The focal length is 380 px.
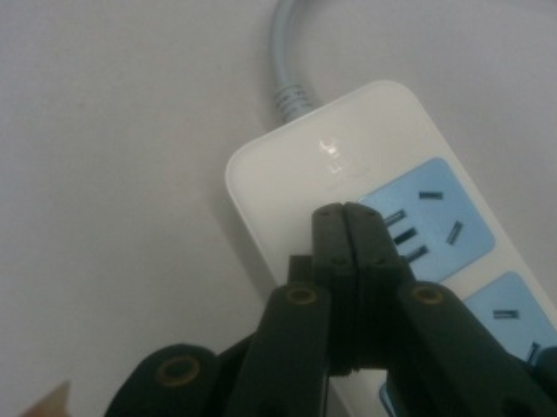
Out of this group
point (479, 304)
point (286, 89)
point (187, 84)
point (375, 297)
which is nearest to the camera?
point (375, 297)

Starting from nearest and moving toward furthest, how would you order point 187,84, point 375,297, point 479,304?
point 375,297
point 479,304
point 187,84

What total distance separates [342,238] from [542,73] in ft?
0.459

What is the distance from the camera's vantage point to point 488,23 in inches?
6.27

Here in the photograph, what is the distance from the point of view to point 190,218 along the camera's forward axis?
14.2 cm

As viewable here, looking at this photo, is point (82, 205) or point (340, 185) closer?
point (340, 185)

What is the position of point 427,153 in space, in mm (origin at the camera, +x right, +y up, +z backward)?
(48, 18, -117)

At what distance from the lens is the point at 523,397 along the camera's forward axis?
0.151ft

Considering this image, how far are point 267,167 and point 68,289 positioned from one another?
83 mm

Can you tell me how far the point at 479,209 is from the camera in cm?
11.3

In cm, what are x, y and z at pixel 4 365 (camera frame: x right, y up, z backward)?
(-9.1, -5.2, -13.3)

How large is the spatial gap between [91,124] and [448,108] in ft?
0.465

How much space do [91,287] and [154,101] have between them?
0.073 m

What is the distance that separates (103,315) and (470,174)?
0.147m

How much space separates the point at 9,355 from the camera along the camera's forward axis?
13.3 cm

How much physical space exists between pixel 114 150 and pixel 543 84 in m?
0.179

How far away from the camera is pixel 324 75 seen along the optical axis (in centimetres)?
15.5

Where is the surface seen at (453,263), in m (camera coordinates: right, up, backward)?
(0.053, -0.017, -0.110)

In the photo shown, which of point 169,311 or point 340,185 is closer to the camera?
point 340,185

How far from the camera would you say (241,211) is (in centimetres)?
11.6

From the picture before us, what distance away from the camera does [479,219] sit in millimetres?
113

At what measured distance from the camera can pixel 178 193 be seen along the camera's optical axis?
14.4 cm

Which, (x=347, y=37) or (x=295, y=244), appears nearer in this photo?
(x=295, y=244)
